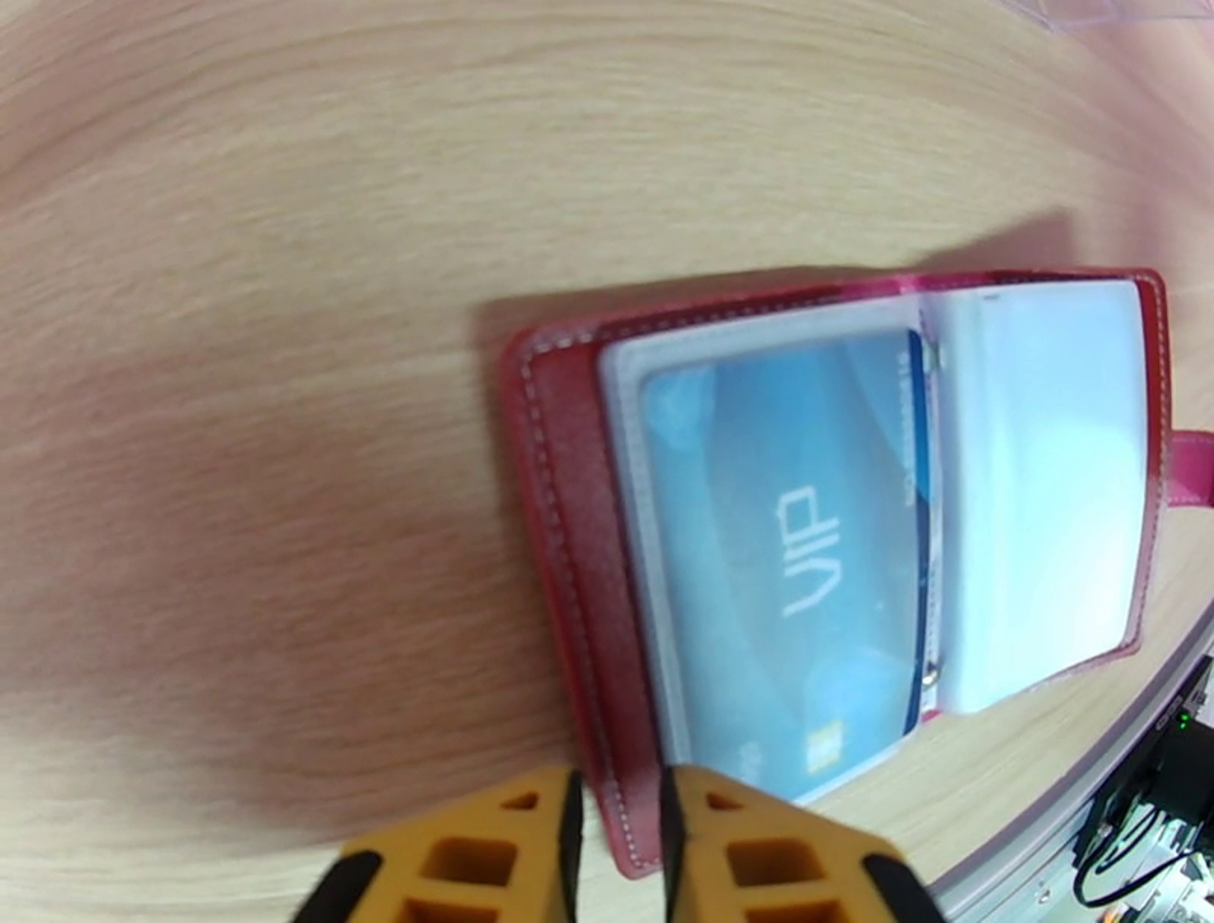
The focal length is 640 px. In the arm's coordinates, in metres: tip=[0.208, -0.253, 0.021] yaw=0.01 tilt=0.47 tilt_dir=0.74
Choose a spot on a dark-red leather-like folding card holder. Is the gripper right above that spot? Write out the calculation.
Dark-red leather-like folding card holder: at (554, 501)
Where the gripper would land: (608, 761)
Error right in the picture ≈ -0.008 m
Error up in the picture ≈ 0.044 m
Picture right, in the arm's axes = (cos(yaw), sin(yaw)) = (cos(0.01), sin(0.01)) = (1.000, 0.010)
Picture up, in the arm's axes = (-sin(yaw), cos(yaw)) = (-0.010, 1.000)
Move = error right × picture right + error up × picture up = -0.008 × (1.000, 0.010) + 0.044 × (-0.010, 1.000) = (-0.008, 0.044) m
New position = tip + move = (0.208, -0.253) + (-0.008, 0.044) = (0.200, -0.209) m
Length of the move = √((-0.008)² + 0.044²) = 0.045 m
Lined up (within 0.02 m)? 0.045 ≥ 0.02, so no
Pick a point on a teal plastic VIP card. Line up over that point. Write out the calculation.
Teal plastic VIP card: at (789, 563)
Where the gripper would land: (608, 761)
Error right in the picture ≈ 0.028 m
Error up in the picture ≈ 0.033 m
Picture right, in the arm's axes = (cos(yaw), sin(yaw)) = (cos(0.01), sin(0.01)) = (1.000, 0.010)
Picture up, in the arm's axes = (-sin(yaw), cos(yaw)) = (-0.010, 1.000)
Move = error right × picture right + error up × picture up = 0.028 × (1.000, 0.010) + 0.033 × (-0.010, 1.000) = (0.028, 0.033) m
New position = tip + move = (0.208, -0.253) + (0.028, 0.033) = (0.236, -0.220) m
Length of the move = √(0.028² + 0.033²) = 0.043 m
Already lined up (within 0.02 m)? 0.043 ≥ 0.02, so no
